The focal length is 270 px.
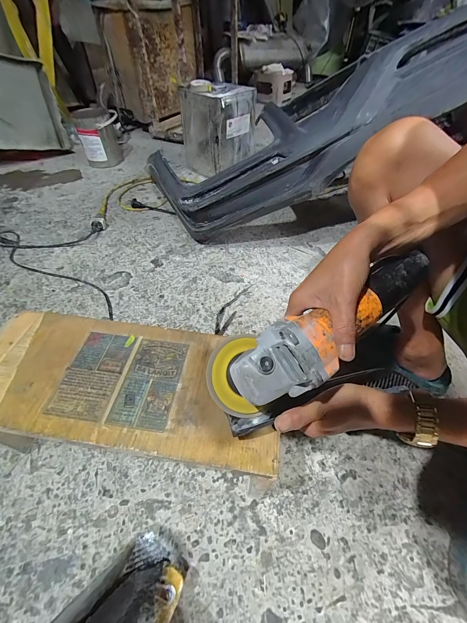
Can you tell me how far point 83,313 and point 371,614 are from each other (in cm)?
77.4

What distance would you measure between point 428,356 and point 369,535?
0.32 metres

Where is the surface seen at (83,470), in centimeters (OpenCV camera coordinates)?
(-25.6, 27.3, 46.0)

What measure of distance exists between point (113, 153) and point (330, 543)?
1648 millimetres

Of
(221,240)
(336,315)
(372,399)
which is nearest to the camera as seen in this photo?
(336,315)

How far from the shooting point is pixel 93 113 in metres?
1.19

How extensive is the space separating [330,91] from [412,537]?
101.0 cm

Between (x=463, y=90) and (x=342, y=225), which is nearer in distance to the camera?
(x=463, y=90)

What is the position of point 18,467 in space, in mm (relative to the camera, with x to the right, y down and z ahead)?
(-370, 269, 462)

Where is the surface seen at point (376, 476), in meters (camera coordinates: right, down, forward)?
(0.247, 0.286, 0.466)

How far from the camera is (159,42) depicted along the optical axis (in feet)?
4.48

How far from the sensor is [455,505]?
0.44 meters

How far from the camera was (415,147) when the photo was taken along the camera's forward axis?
0.34 m

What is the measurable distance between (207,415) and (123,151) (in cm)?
162.2

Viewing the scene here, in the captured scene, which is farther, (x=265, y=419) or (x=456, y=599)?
(x=456, y=599)

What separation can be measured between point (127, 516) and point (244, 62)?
257.7cm

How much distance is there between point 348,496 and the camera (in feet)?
1.46

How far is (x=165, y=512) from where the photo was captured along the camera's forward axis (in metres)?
0.42

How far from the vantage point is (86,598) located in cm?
28.1

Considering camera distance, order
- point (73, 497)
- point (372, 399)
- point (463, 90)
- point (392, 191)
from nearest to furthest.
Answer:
1. point (372, 399)
2. point (392, 191)
3. point (73, 497)
4. point (463, 90)

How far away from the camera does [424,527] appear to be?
1.386ft

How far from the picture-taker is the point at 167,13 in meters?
1.35

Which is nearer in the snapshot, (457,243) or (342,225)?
(457,243)
